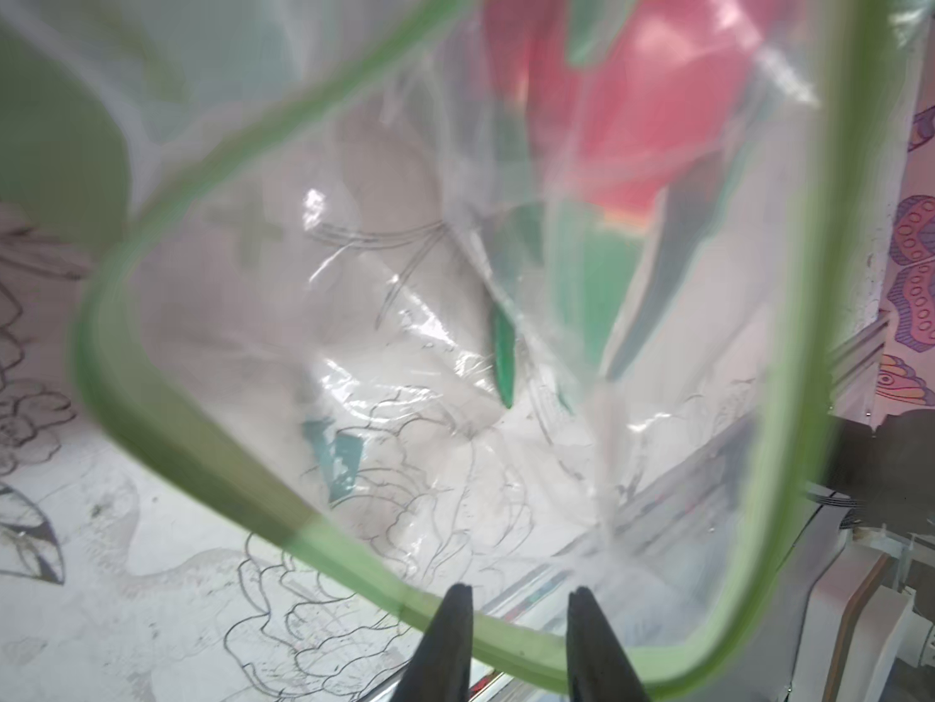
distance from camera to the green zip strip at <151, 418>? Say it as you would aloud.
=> Thirteen centimetres
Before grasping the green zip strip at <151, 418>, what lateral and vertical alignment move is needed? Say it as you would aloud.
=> Eleven centimetres left / two centimetres up
